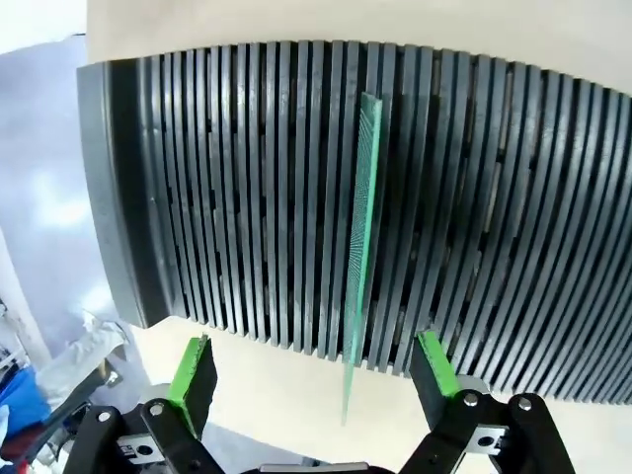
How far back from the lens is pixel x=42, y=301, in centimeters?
215 cm or so.
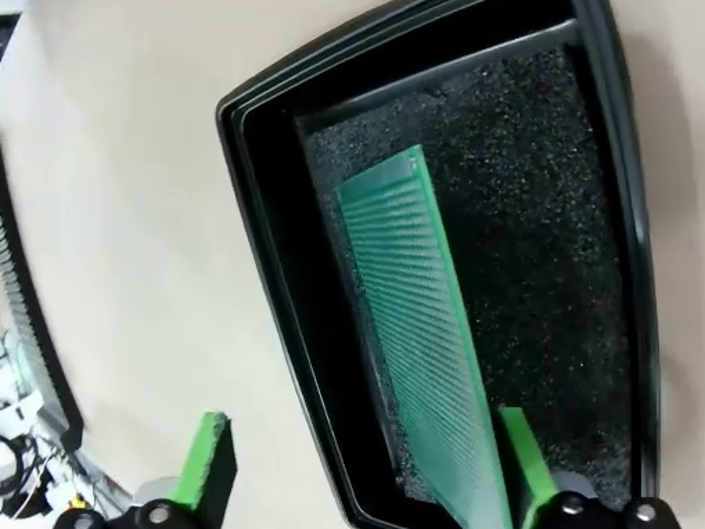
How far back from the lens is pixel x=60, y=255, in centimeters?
47 cm or so.
